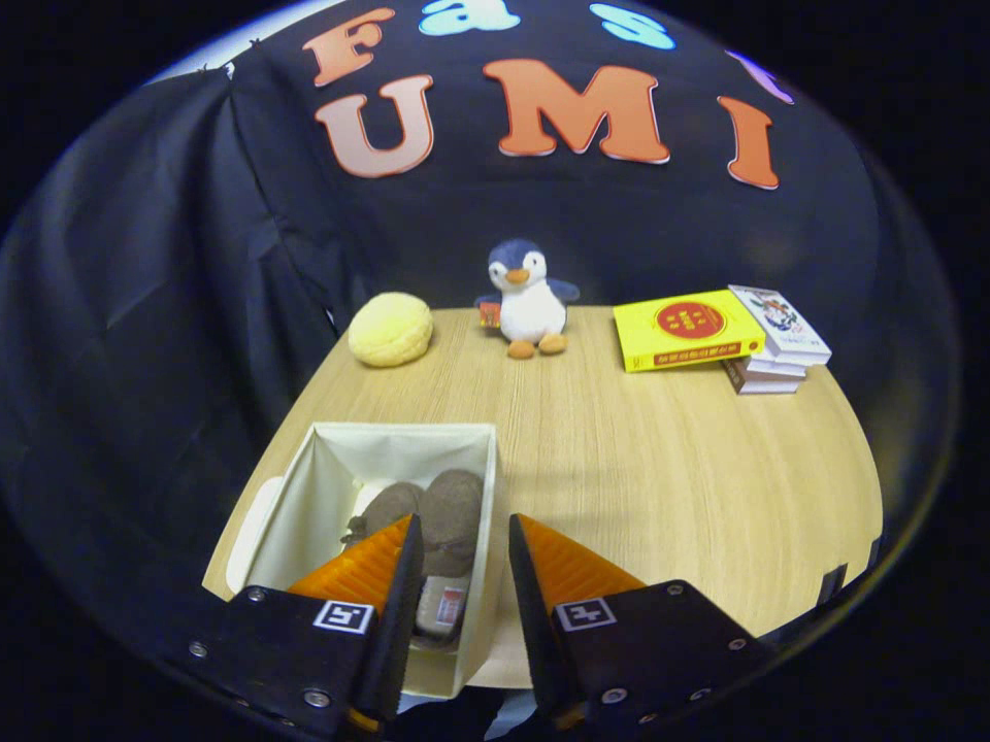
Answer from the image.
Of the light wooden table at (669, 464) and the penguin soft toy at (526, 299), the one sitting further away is the penguin soft toy.
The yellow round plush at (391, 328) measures 6.2 inches across.
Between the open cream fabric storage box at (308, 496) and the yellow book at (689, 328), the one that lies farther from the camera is the yellow book.
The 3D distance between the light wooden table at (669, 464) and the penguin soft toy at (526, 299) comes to 14.8 inches.
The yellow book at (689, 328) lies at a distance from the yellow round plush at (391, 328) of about 20.6 inches.
